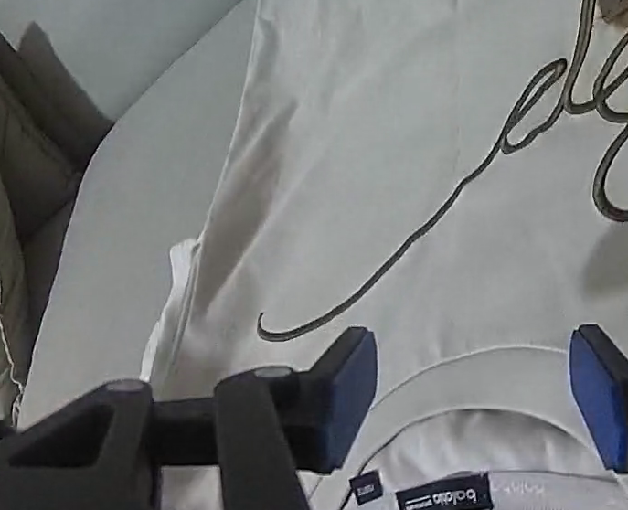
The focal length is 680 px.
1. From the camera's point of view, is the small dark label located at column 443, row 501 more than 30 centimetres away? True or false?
False
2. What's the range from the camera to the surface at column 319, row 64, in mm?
428 millimetres
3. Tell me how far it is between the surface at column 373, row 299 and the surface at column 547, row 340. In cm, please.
9.0 centimetres
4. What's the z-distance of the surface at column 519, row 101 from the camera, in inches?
10.2 inches
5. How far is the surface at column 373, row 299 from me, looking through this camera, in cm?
27.8 centimetres
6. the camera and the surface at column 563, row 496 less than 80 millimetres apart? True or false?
False
